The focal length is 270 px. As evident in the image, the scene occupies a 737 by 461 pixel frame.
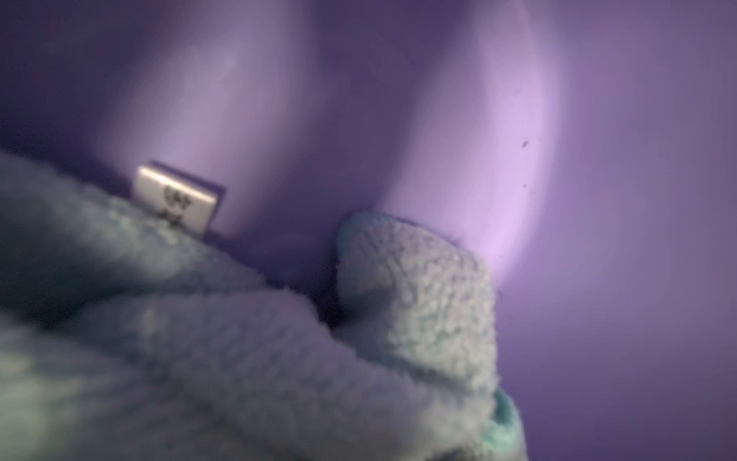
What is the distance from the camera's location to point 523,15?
0.209 ft

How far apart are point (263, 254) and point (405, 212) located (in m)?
0.045

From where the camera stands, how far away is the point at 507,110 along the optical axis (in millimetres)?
78

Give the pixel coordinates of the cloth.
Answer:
[271, 346]

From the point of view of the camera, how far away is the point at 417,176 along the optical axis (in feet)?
0.268

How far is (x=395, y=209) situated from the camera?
0.084 metres

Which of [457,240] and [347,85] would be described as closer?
[347,85]

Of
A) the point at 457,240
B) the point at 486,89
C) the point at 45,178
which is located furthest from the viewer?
the point at 457,240

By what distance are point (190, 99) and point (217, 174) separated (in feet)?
0.054

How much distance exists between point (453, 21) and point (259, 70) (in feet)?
0.152

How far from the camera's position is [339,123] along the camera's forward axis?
0.221 ft

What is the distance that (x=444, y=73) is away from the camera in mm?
69

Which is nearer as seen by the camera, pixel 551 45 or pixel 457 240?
pixel 551 45

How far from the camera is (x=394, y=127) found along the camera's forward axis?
0.239ft

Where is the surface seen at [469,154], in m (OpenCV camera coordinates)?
(0.030, -0.022, 0.082)

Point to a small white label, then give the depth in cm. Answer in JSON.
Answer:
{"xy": [175, 201], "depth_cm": 6.3}

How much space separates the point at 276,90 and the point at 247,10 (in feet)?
0.048

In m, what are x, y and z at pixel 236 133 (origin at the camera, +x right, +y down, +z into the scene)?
(-0.032, -0.022, 0.064)

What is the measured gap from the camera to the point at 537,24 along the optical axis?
65 mm
